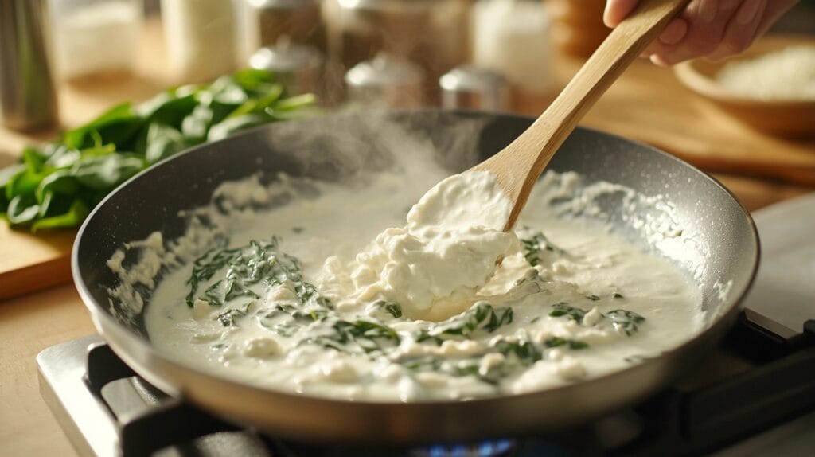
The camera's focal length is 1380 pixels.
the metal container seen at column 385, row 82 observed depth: 86 cm.
